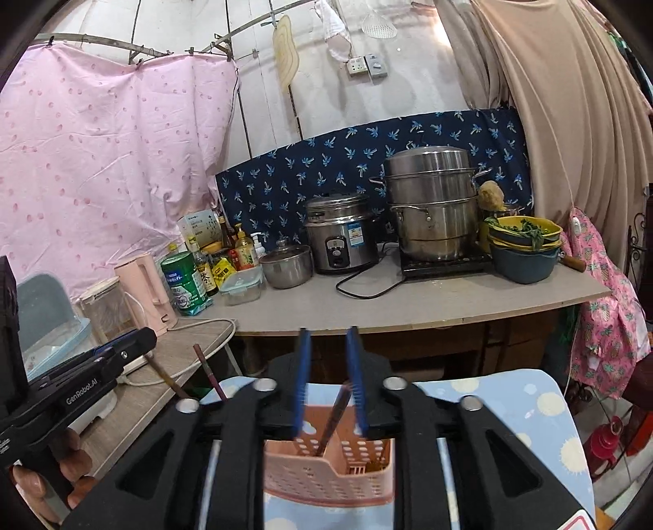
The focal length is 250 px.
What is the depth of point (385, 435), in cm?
6.5
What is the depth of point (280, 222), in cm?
118.5
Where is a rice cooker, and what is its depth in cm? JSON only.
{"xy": [338, 221], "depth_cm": 80.4}
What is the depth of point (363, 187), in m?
1.001
